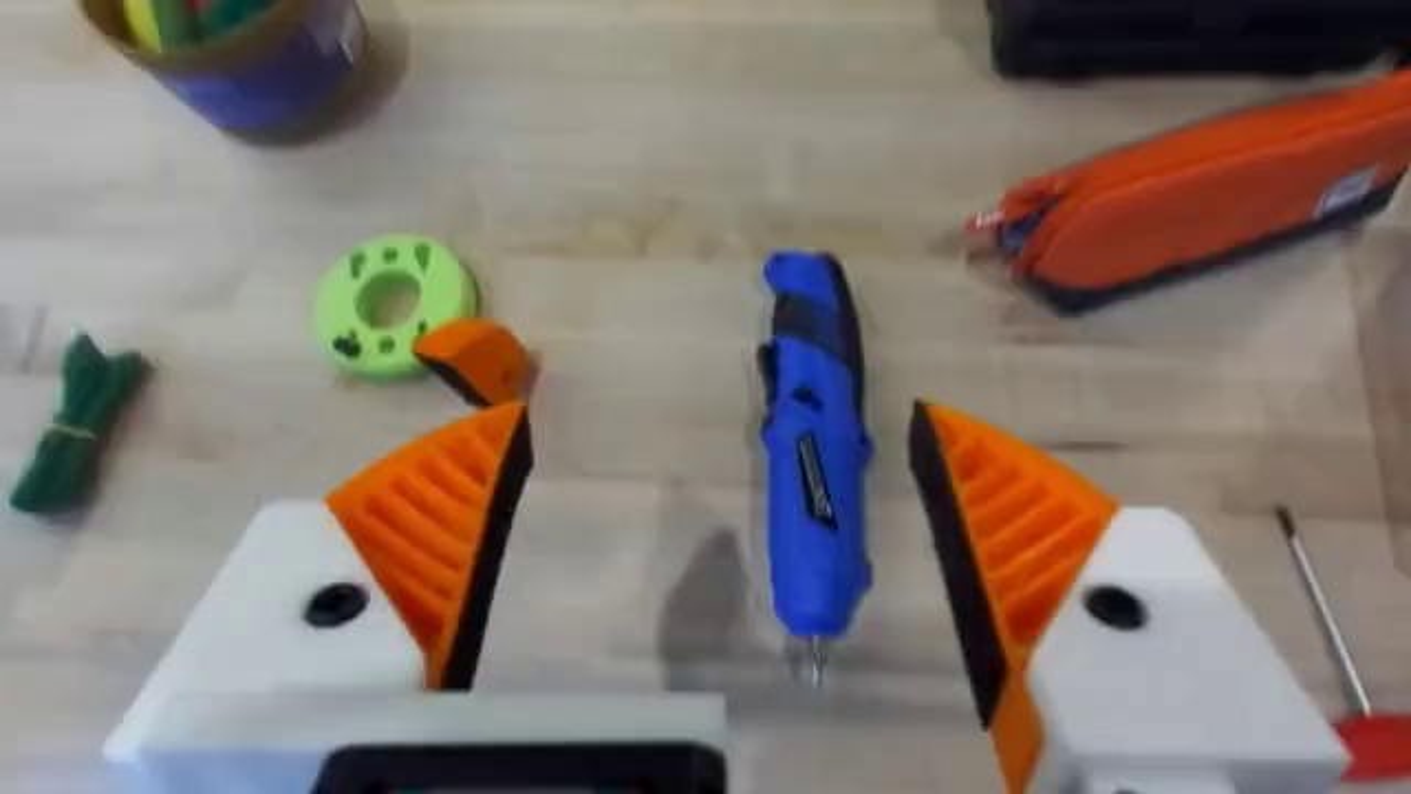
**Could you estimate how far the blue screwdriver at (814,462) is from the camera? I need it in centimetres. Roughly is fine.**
39 centimetres

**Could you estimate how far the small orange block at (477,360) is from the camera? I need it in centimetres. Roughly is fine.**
39 centimetres

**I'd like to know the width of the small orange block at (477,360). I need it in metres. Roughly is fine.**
0.04 metres

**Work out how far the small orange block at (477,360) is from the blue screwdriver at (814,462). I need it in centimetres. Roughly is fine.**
17 centimetres

